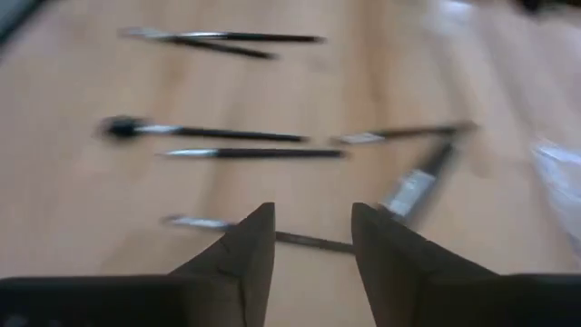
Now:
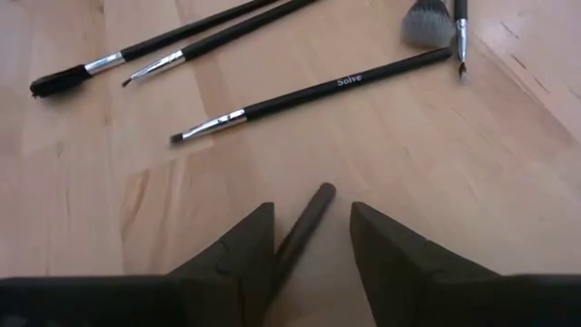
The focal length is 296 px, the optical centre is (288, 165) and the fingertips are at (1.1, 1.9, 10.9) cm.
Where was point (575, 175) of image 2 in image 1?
out of view
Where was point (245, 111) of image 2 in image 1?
[225, 225]
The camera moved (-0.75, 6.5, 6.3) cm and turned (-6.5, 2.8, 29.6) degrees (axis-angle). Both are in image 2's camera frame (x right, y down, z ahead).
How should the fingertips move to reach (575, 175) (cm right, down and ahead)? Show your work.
Same point in image 1: out of view, so can't triangulate
Estimated depth ≈ 10.5 cm
Right of the camera = (x - centre x) · depth / focal length = (575 - 288) · 10.5 / 296 = 10.2 cm
Down from the camera = (y - centre y) · depth / focal length = (175 - 165) · 10.5 / 296 = 0.4 cm
Offset = (right, down, depth) - fingertips = (10.2, 0.4, 10.5) - (1.1, 1.9, 10.9) = (9.1, -1.5, -0.4) cm
Would closing now pinch that exact spot? no
